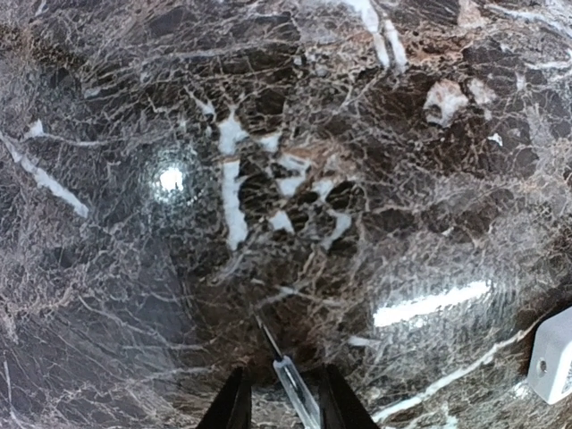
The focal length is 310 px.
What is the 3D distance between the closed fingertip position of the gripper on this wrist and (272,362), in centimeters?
0.8

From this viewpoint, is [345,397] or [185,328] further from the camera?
[185,328]

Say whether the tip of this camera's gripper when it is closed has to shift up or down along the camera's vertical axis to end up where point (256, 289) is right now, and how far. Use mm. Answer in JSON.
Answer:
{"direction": "up", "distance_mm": 31}

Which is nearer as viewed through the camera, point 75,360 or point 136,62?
point 136,62

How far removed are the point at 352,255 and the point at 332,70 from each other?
55 millimetres

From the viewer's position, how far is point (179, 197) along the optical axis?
90mm

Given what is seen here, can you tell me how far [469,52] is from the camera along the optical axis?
77mm

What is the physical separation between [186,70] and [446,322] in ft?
0.392

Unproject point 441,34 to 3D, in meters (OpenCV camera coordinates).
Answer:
(0.052, -0.058, 0.077)

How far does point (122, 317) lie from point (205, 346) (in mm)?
33

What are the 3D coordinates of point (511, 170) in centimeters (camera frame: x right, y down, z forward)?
(7.9, -1.5, 8.2)

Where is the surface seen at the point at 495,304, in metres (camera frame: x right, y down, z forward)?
(0.080, 0.033, 0.090)

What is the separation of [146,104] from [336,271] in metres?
0.079

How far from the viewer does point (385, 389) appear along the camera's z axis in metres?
0.098

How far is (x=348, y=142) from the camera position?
8.5 centimetres

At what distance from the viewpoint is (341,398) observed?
0.069m

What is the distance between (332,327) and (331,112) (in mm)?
67

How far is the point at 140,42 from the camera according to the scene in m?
0.082

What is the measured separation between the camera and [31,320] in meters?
0.103

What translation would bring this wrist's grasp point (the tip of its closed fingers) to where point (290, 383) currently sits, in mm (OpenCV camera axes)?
(2, 6, 6)

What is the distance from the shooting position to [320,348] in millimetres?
96

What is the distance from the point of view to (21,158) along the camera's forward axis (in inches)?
3.58

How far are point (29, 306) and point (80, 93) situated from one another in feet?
0.312

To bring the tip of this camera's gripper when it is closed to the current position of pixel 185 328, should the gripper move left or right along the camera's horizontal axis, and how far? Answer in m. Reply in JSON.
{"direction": "left", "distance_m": 0.034}
